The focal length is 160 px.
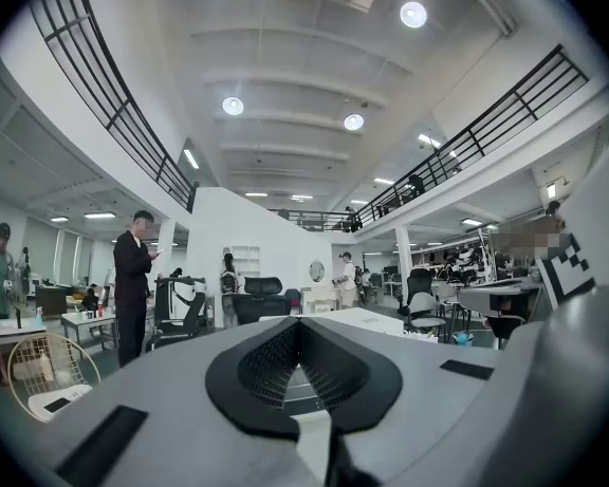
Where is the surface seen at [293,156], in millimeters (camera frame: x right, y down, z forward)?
(-463, -3790, 6385)

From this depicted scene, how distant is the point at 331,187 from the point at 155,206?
324.22 inches

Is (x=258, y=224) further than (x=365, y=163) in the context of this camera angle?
No

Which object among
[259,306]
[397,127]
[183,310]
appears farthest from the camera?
[397,127]

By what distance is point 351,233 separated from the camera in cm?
667.6

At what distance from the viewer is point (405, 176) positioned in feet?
13.309

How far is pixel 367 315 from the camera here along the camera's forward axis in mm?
544

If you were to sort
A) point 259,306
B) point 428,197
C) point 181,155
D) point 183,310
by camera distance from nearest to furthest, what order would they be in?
point 259,306 → point 183,310 → point 428,197 → point 181,155

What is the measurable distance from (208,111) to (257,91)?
1751 millimetres

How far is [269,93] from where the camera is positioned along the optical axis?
3.682 m

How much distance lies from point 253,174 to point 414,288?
7798 millimetres

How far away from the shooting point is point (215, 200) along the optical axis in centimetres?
410.9

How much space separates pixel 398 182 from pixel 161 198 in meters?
6.140

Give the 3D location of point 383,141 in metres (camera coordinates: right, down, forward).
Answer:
(2.766, -3.523, 4.621)

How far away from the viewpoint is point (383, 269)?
874.5 cm

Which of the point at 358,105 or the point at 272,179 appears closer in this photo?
the point at 358,105

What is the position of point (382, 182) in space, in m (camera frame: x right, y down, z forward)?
(4.003, -3.108, 7.409)

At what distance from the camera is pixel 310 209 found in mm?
9833

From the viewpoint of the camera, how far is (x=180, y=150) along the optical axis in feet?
10.595

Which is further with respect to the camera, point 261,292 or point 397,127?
point 397,127

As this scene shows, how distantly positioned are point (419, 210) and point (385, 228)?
1.465 meters

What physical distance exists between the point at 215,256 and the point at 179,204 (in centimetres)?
160.1

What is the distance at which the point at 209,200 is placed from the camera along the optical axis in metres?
4.083
